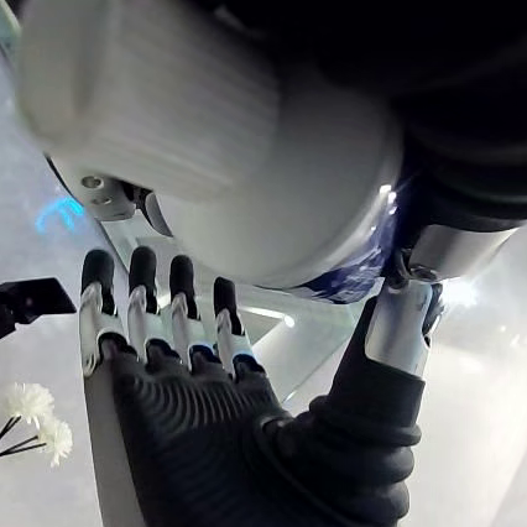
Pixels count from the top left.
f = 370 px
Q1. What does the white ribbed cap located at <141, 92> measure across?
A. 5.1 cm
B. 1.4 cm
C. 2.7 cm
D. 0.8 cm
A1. C. 2.7 cm

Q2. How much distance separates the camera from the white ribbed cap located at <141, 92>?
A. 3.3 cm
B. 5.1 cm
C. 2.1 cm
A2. B. 5.1 cm

